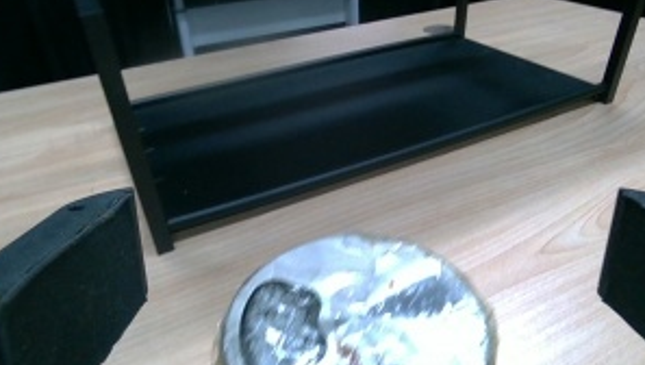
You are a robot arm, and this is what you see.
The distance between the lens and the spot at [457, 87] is 0.392 m.
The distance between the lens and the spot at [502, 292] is 0.213 m.
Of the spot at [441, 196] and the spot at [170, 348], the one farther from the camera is the spot at [441, 196].
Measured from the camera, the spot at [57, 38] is 1.765 m away.
